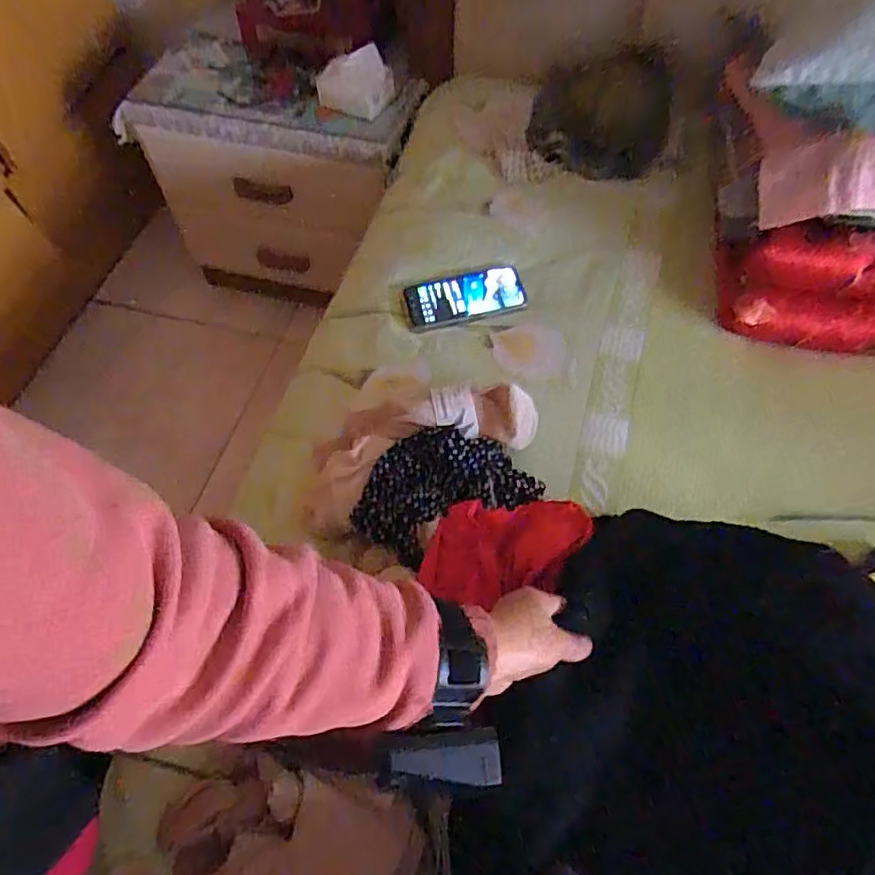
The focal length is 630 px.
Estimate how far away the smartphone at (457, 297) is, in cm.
86.5
